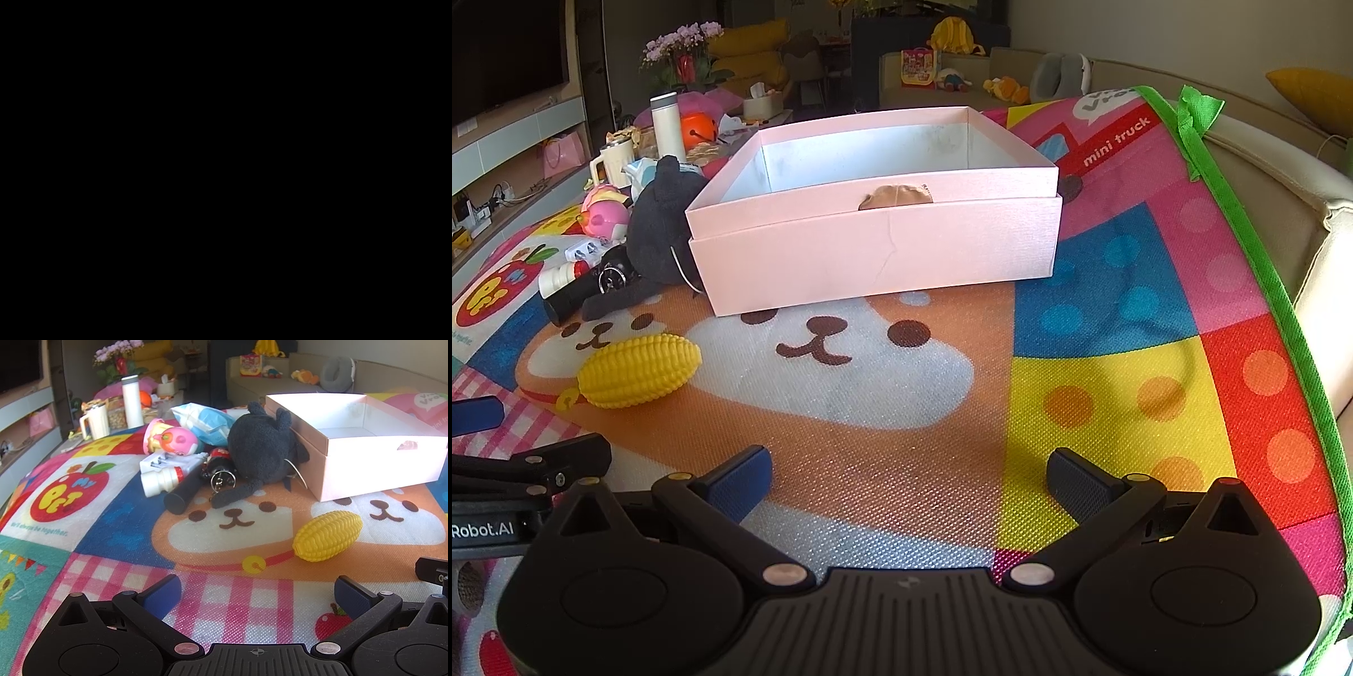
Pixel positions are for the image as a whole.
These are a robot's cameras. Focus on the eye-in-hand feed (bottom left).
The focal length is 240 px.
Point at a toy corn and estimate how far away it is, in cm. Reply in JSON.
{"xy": [327, 539], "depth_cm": 15.8}
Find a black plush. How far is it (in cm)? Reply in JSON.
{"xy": [263, 450], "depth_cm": 21.7}
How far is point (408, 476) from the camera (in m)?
0.237
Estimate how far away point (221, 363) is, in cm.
208.0
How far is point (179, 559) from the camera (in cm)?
16.9
